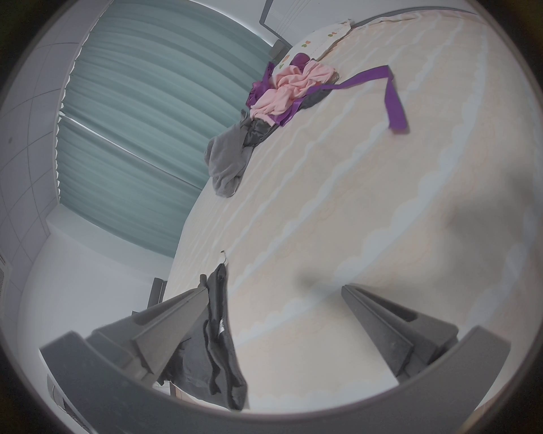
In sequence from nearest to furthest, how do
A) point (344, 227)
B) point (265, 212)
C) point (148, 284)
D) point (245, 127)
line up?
point (344, 227), point (265, 212), point (245, 127), point (148, 284)

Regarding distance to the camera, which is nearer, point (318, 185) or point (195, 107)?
point (318, 185)

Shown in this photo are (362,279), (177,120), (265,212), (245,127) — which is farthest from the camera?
(177,120)

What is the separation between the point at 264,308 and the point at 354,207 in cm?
13.3

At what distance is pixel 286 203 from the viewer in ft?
0.618

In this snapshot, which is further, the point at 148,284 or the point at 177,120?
the point at 148,284

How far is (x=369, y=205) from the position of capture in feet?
0.331

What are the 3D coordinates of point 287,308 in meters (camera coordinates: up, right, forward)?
(-0.082, 0.015, 0.120)

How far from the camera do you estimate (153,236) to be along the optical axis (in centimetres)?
194.6

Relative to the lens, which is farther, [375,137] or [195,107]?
[195,107]

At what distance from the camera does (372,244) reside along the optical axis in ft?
0.290

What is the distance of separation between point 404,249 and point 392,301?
3.2 cm

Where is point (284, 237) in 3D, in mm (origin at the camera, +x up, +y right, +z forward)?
(-22, 16, 163)

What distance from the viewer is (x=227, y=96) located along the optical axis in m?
1.114

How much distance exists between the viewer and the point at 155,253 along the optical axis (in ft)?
7.055

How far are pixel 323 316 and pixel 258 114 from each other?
1.566 feet

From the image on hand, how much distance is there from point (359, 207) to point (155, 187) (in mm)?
2071

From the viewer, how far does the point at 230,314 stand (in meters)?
0.181

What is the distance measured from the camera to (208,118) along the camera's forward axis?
120.5 centimetres

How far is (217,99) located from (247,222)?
149.0 centimetres

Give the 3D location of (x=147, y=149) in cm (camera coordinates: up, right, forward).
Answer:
(73.2, -133.6, 121.0)

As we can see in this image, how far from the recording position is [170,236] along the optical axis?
6.639ft

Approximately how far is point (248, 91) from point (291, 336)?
5.458ft
